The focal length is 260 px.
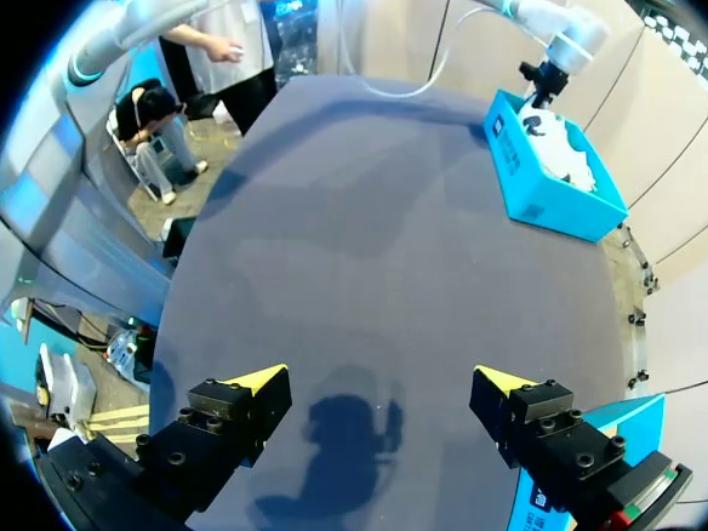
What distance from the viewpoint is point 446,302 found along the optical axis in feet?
1.245

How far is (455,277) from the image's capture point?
1.307 feet

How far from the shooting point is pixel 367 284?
0.394 metres

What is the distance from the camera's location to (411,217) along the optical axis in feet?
1.476

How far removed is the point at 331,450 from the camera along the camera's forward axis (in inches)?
11.25

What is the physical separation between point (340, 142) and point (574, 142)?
697 millimetres

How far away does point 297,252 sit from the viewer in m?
0.418

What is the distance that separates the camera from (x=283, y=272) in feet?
1.324

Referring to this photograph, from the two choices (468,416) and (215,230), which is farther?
(215,230)

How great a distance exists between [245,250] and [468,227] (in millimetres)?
408

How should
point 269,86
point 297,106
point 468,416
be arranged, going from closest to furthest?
point 468,416 < point 297,106 < point 269,86

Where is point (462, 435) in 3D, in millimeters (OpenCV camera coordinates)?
(152, 249, 287)

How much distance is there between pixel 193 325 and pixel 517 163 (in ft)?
2.249

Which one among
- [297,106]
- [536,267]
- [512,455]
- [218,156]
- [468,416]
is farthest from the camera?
[218,156]

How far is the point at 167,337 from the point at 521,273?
654mm

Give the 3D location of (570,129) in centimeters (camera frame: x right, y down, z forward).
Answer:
(64.2, -43.8, 48.5)

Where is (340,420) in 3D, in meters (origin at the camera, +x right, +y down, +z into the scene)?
(-0.024, 0.212, 0.306)

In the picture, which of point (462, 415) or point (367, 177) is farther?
point (367, 177)

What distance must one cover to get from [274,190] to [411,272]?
0.309 m

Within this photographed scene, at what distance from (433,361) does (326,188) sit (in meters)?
0.363

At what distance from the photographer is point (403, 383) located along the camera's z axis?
0.328 metres

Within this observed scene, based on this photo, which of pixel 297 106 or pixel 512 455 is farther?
pixel 297 106

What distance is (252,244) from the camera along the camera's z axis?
1.400 ft
